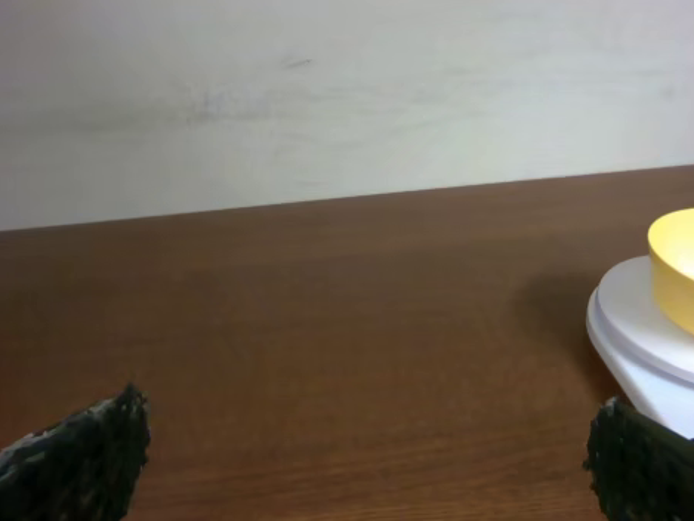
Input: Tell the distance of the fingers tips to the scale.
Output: Approx. 26.4 cm
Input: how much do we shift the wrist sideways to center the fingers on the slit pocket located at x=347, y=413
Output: I can't see the slit pocket here.
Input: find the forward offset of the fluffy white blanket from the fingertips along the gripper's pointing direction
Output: I don't see a fluffy white blanket.
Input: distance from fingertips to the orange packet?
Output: This image doesn't seem to have an orange packet in it.
